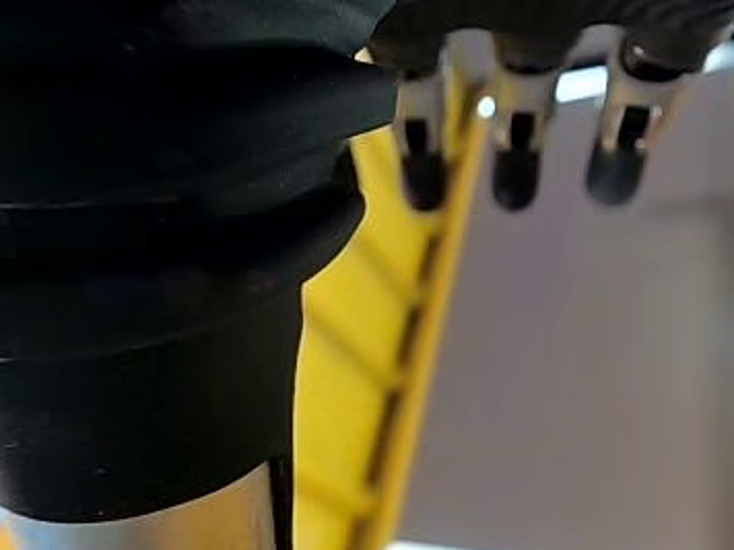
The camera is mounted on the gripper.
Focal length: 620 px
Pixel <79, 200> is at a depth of 2 in.
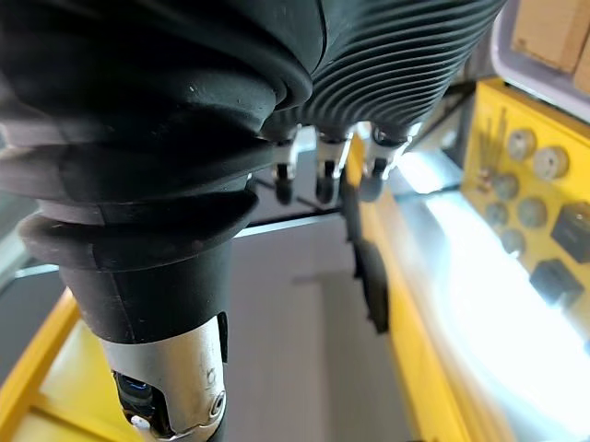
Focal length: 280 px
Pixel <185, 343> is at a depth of 3 in.
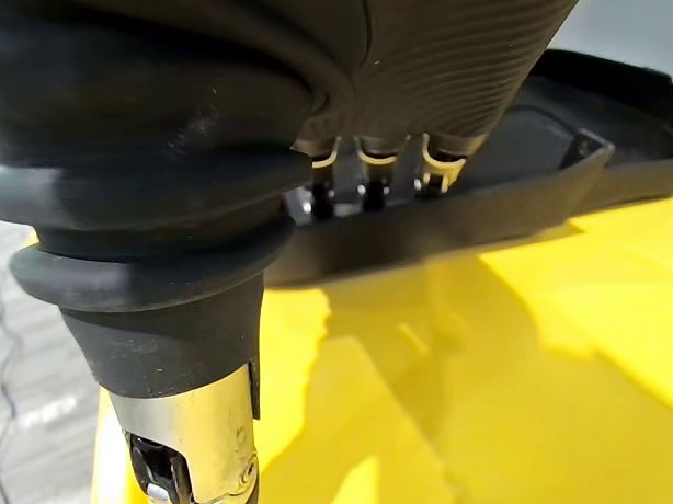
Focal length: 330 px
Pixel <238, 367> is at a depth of 3 in.
